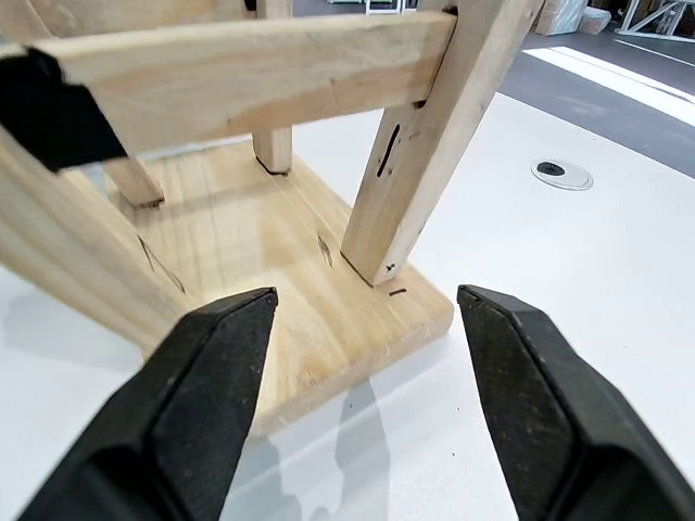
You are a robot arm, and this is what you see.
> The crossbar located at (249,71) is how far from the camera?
Close to 9.2 cm.
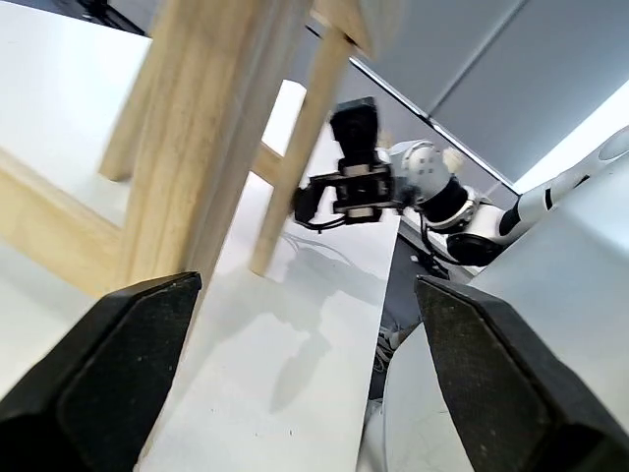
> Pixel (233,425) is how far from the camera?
Close to 20.1 cm.
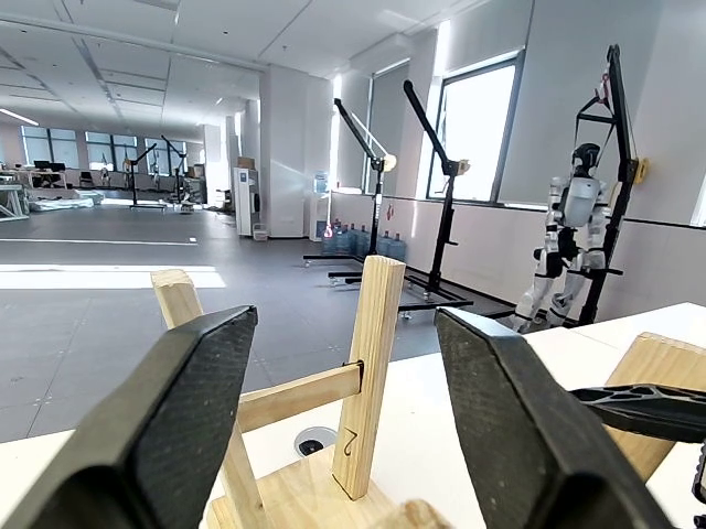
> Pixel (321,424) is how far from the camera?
Close to 41.3 cm.
